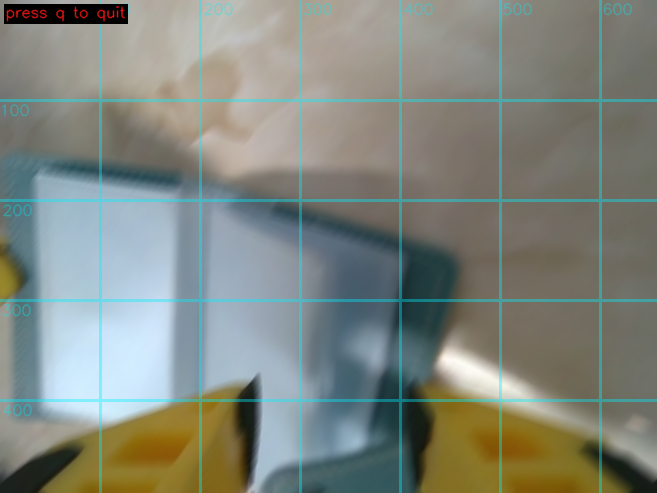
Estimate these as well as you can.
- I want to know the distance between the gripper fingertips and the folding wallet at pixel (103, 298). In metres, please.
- about 0.098m
